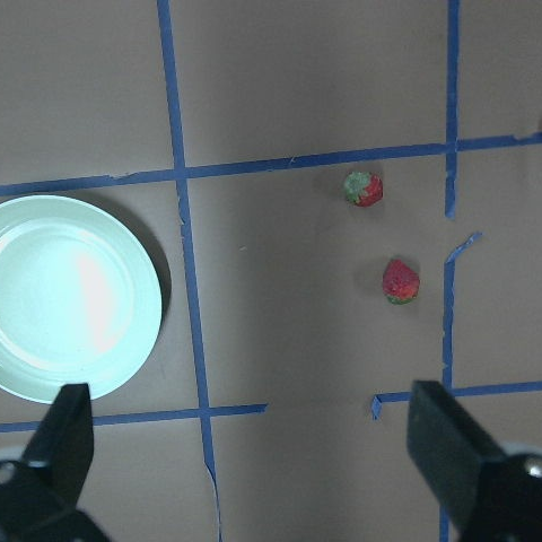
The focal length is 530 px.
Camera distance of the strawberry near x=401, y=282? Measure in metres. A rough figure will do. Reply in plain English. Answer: The strawberry near x=401, y=282 sits about 0.46 m away.
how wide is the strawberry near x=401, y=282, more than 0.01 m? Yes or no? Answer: Yes.
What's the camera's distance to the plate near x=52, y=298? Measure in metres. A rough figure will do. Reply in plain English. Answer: 0.49 m, roughly.
